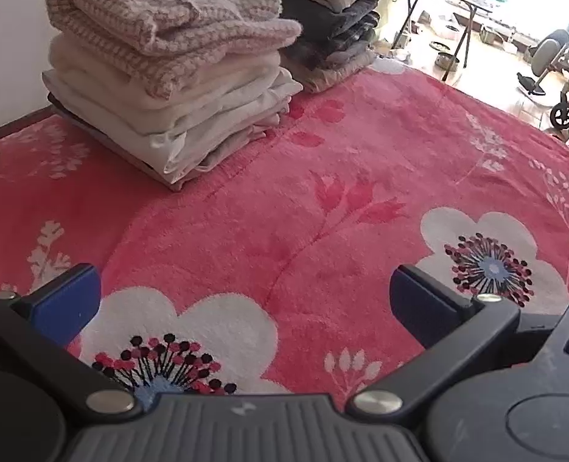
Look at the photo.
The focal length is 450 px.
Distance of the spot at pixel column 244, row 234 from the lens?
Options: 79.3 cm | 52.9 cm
52.9 cm
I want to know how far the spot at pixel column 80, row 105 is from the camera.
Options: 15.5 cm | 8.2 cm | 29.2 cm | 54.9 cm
54.9 cm
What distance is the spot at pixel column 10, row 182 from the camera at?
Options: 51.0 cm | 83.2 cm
51.0 cm
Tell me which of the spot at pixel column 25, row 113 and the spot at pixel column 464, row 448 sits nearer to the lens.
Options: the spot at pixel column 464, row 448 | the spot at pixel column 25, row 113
the spot at pixel column 464, row 448
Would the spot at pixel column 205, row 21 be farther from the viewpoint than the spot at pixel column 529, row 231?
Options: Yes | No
No
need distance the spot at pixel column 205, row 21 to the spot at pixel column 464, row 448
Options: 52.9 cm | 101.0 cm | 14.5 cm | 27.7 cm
52.9 cm
